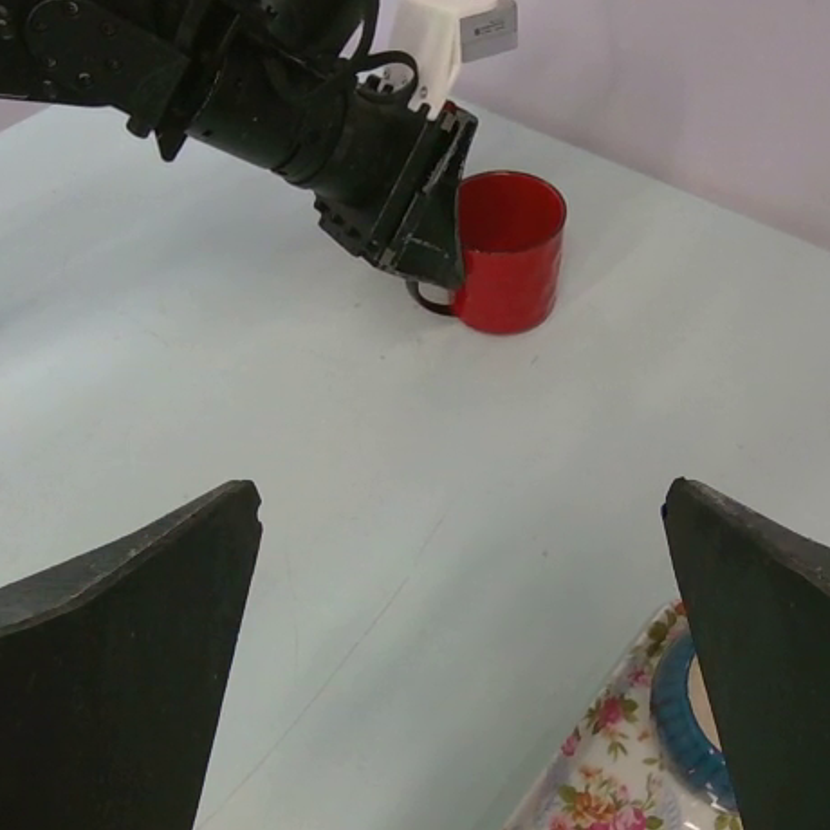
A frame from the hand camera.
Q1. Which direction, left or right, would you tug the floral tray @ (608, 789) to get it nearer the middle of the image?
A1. left

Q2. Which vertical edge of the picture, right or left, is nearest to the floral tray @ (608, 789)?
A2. right

